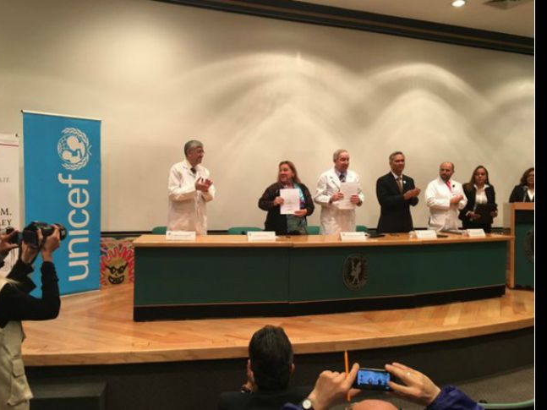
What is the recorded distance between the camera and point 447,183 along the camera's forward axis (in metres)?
5.01

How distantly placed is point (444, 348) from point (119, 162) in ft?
12.6

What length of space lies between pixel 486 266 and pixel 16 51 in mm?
5303

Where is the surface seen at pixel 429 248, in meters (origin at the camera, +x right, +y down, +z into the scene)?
(1.41, 0.39, 4.04)

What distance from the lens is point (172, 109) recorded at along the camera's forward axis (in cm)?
527

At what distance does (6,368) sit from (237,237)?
2.47 meters

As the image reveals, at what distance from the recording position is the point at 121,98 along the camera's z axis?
5054 millimetres

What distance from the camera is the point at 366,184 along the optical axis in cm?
627

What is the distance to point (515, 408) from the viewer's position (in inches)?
61.0

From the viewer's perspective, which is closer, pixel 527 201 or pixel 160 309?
pixel 160 309

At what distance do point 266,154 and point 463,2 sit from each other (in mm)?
3220

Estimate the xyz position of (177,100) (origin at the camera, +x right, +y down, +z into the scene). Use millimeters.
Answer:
(-1153, -1264, 5300)

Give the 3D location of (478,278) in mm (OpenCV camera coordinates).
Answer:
(1999, 719, 4374)

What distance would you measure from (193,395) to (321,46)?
4.76 metres

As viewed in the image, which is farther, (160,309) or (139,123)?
(139,123)

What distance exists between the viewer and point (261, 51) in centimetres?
567

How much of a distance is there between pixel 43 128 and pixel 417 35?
515 centimetres

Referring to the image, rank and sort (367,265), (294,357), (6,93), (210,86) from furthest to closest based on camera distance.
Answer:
1. (210,86)
2. (6,93)
3. (367,265)
4. (294,357)

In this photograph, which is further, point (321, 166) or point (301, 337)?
point (321, 166)

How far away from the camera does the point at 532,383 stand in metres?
3.38

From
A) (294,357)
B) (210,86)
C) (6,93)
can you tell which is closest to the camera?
(294,357)

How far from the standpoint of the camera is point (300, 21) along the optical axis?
582 cm

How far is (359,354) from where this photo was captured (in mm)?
3061
